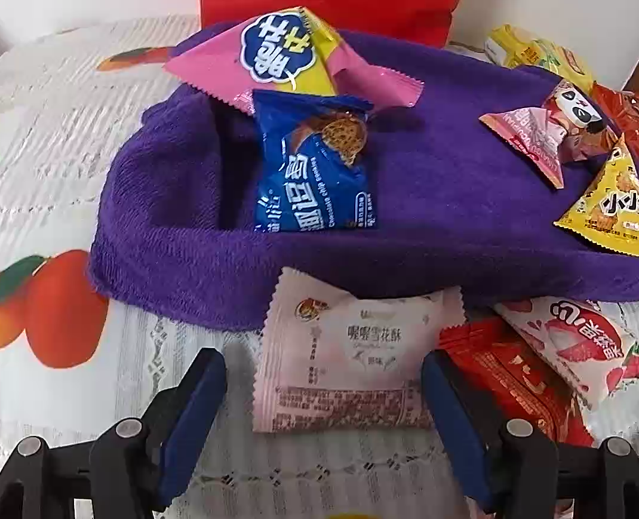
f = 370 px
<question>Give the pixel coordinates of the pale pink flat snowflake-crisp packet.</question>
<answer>(349, 359)</answer>
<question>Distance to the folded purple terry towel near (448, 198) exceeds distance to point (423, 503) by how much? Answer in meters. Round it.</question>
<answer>About 0.08 m.</answer>
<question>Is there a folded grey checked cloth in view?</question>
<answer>no</answer>
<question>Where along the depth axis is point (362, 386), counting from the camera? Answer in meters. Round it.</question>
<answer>Estimated at 0.11 m.</answer>
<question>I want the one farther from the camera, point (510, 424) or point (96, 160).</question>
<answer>I'd go with point (96, 160).</answer>
